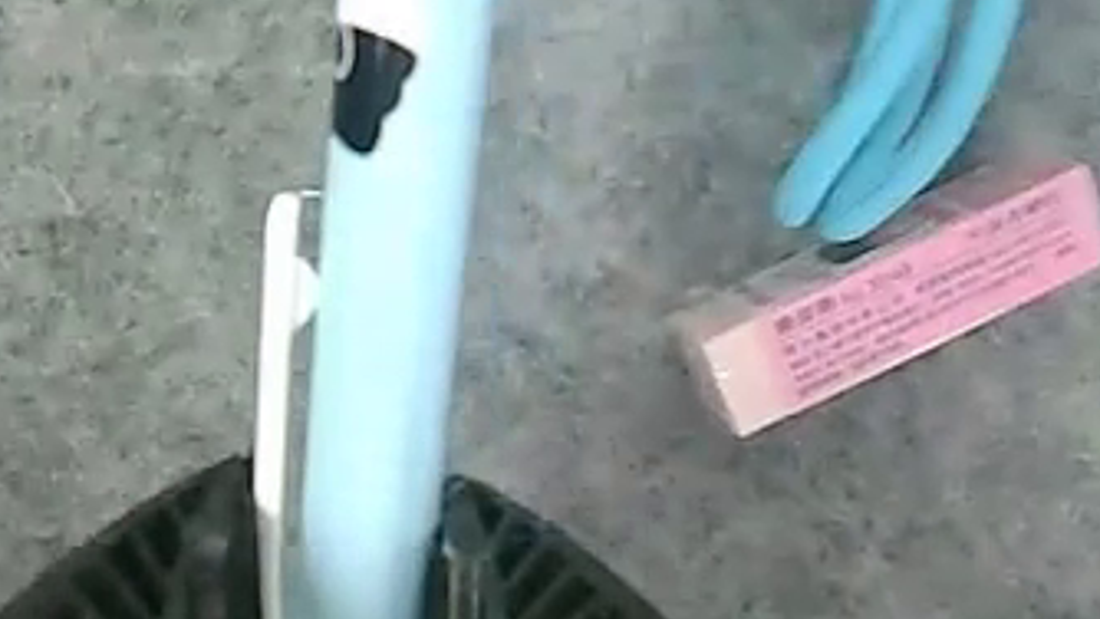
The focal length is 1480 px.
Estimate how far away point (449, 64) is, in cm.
10.3
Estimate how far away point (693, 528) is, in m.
0.22
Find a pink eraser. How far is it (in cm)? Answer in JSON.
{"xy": [992, 242], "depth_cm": 20.5}
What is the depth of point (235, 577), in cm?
11.7
